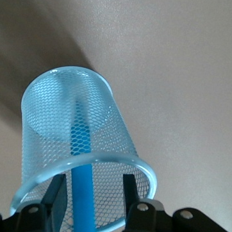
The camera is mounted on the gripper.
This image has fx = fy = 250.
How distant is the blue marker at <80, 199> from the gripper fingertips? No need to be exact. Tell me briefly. 2 cm, roughly.
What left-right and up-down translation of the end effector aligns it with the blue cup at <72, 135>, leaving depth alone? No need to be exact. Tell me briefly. Adjust 1 cm to the left and 4 cm up.
